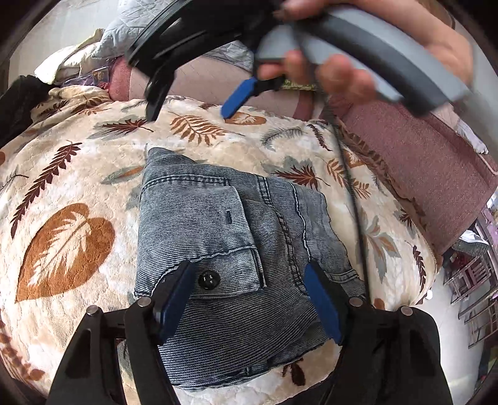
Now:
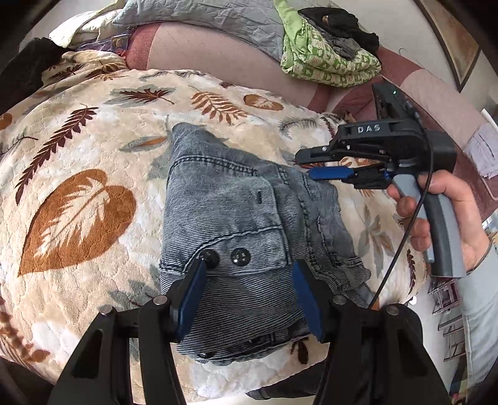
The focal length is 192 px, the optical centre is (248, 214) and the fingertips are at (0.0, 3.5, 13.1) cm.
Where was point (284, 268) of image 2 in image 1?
[258, 291]
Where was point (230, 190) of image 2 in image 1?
[197, 210]
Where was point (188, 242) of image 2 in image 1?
[154, 268]
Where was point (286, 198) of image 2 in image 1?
[262, 214]
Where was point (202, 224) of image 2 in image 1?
[167, 248]
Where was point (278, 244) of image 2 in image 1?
[250, 265]
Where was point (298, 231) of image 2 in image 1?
[276, 250]
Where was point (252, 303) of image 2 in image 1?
[222, 330]
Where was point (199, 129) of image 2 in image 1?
[175, 152]
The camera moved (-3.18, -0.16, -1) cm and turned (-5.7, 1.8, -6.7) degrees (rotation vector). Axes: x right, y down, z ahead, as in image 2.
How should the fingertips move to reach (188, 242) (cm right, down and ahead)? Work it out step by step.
In image 1: (154, 268)
Lens distortion: too large to triangulate
Depth ≈ 12.8 cm
Right of the camera ≈ -4.2 cm
Down from the camera ≈ 2.0 cm
From the fingertips = (right, down, depth) - fingertips = (-4.2, 2.0, 12.8) - (0.0, 3.5, 13.1) = (-4.2, -1.5, -0.3) cm
Between the fingers? maybe
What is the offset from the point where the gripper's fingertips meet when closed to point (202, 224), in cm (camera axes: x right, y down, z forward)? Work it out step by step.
In image 1: (167, 248)
Lens distortion: too large to triangulate
Depth ≈ 13.5 cm
Right of the camera = (x - centre x) * depth / focal length = (202 - 248) * 13.5 / 192 = -3.2 cm
Down from the camera = (y - centre y) * depth / focal length = (224 - 214) * 13.5 / 192 = 0.7 cm
From the fingertips = (right, down, depth) - fingertips = (-3.2, 0.7, 13.5) - (0.0, 3.5, 13.1) = (-3.2, -2.8, 0.4) cm
Between the fingers? no
